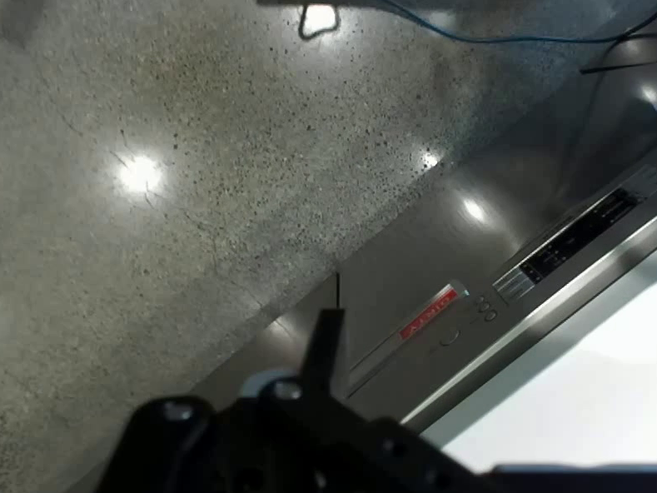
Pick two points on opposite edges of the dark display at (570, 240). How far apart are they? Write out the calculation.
Actual span ≈ 11.7 cm
Endpoints: (526, 275), (630, 193)
Span in the image = sqrt((630 - 526)^2 + (275 - 193)^2) = 132 px
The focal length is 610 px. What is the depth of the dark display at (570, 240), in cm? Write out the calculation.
Distance from the camera = focal length * actual span / span in the image = 610 * 11.7 / 132 = 54.1 cm
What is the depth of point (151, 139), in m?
1.22
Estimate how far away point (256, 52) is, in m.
1.19
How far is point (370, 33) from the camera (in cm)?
119.3
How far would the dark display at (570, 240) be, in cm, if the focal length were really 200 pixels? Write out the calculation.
Distance from the camera = focal length * actual span / span in the image = 200 * 11.7 / 132 = 17.7 cm
